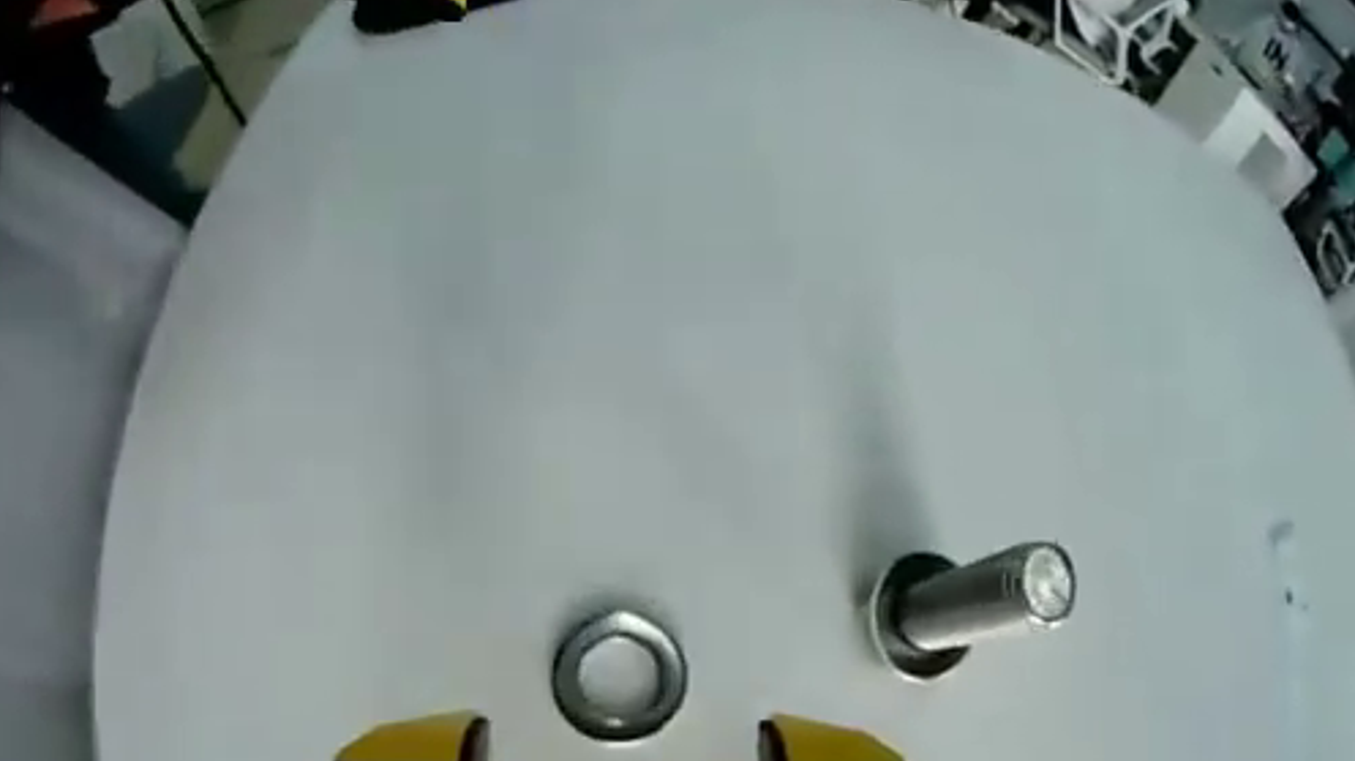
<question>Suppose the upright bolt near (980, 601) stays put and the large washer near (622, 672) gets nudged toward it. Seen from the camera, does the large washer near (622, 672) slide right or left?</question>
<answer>right</answer>
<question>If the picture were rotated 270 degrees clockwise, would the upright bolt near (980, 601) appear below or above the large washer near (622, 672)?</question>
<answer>above</answer>
